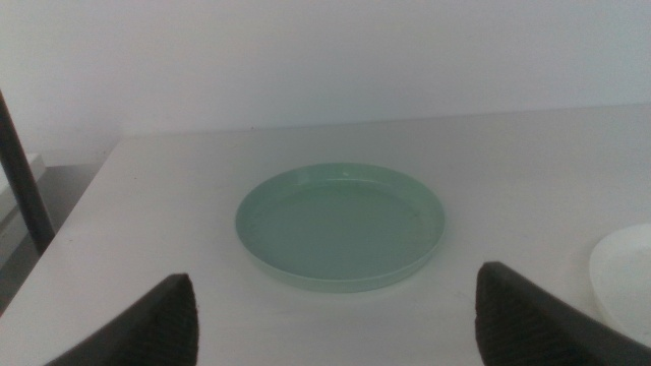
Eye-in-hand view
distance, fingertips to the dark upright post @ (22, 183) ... 38.7 cm
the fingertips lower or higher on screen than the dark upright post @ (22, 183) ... lower
